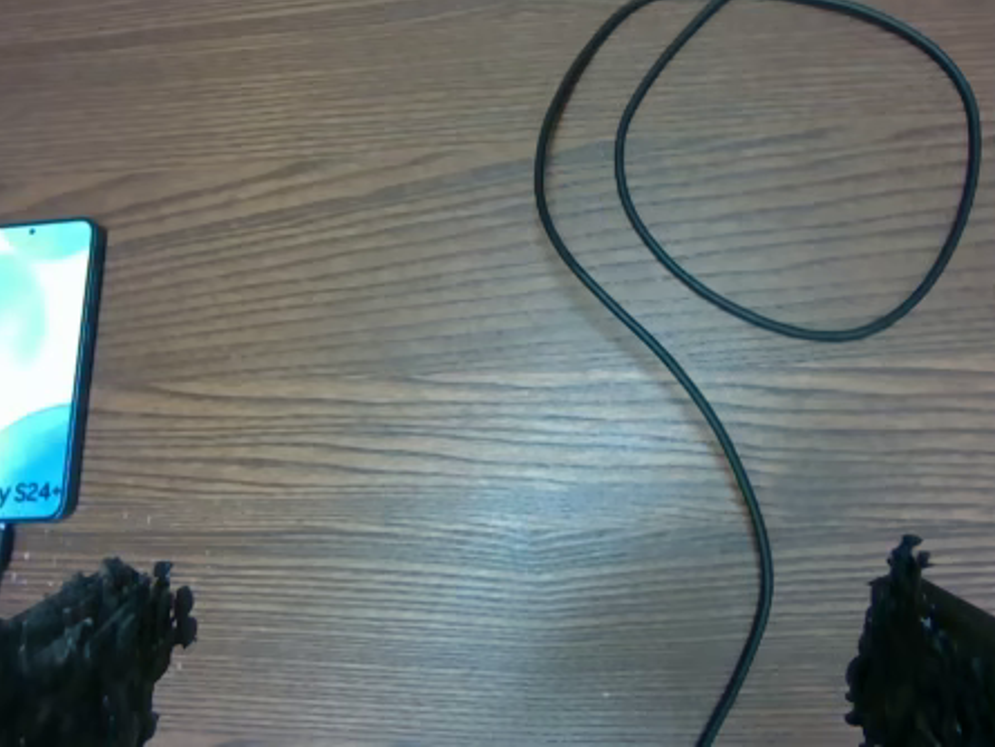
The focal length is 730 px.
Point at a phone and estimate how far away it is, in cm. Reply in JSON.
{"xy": [19, 385], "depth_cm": 36.8}
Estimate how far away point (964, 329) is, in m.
0.33
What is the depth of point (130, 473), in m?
0.36
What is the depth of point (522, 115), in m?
0.38
